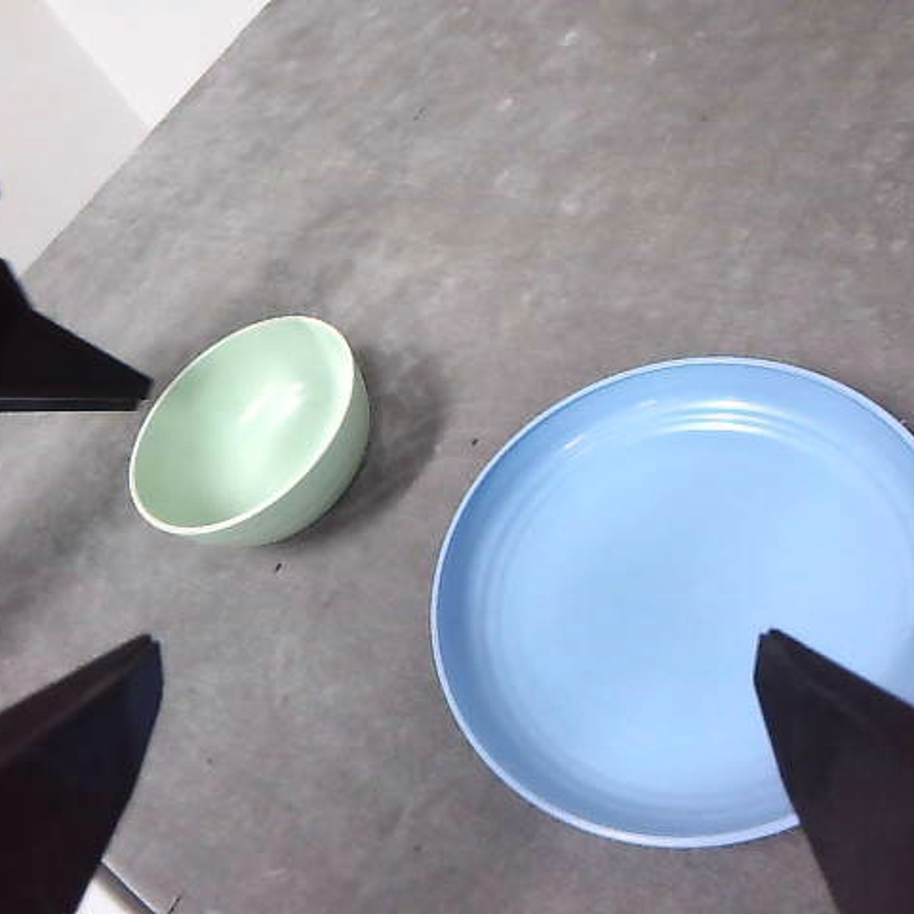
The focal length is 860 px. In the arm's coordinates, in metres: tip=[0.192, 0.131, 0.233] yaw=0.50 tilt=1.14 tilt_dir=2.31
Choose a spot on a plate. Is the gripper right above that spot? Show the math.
Plate: pixel (703, 595)
Going straight down, the gripper lands: below the image
Error right in the image ≈ 0.005 m
Error up in the image ≈ 0.124 m
Image right, in the arm's axes = (cos(yaw), sin(yaw)) = (cos(0.50), sin(0.50)) = (0.878, 0.479)
Image up, in the arm's axes = (-sin(yaw), cos(yaw)) = (-0.479, 0.878)
Move = error right × image right + error up × image up = 0.005 × (0.878, 0.479) + 0.124 × (-0.479, 0.878) = (-0.055, 0.111) m
Goal = tip + move = (0.192, 0.131) + (-0.055, 0.111) = (0.137, 0.242) m
Distance to move = √((-0.055)² + 0.111²) = 0.124 m
Lined up (within 0.02 m)? 0.124 ≥ 0.02, so no
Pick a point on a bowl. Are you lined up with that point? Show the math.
Bowl: pixel (248, 429)
Going straight down, the gripper lands: below the image
Error right in the image ≈ -0.230 m
Error up in the image ≈ 0.288 m
Image right, in the arm's axes = (cos(yaw), sin(yaw)) = (cos(0.50), sin(0.50)) = (0.878, 0.479)
Image up, in the arm's axes = (-sin(yaw), cos(yaw)) = (-0.479, 0.878)
Move = error right × image right + error up × image up = -0.230 × (0.878, 0.479) + 0.288 × (-0.479, 0.878) = (-0.340, 0.143) m
Goal = tip + move = (0.192, 0.131) + (-0.340, 0.143) = (-0.148, 0.274) m
Distance to move = √((-0.340)² + 0.143²) = 0.369 m
Lined up (within 0.02 m)? 0.369 ≥ 0.02, so no
